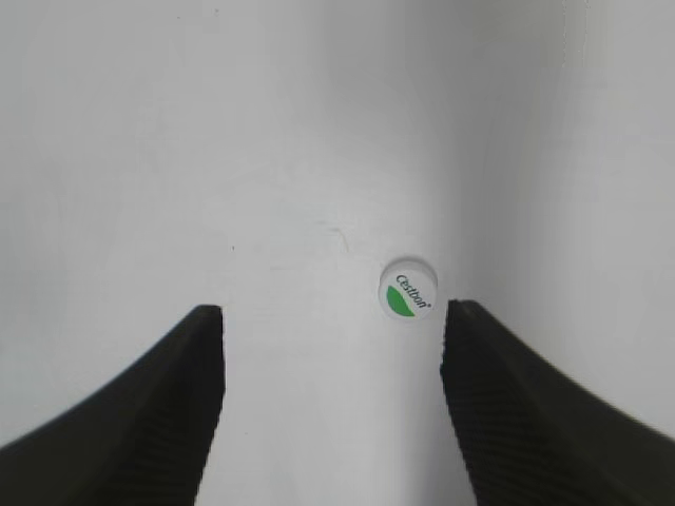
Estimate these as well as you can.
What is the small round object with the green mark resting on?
A pale, flat surface
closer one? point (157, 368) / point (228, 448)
point (157, 368)
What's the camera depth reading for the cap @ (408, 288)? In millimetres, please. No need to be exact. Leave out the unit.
279
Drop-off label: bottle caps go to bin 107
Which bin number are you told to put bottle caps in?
Bottle caps should go in bin 107.
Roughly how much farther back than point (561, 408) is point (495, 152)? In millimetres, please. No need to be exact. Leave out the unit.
186
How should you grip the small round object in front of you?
Gently pinch it by its sides
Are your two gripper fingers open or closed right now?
Your gripper fingers are open, with a wide gap between them.
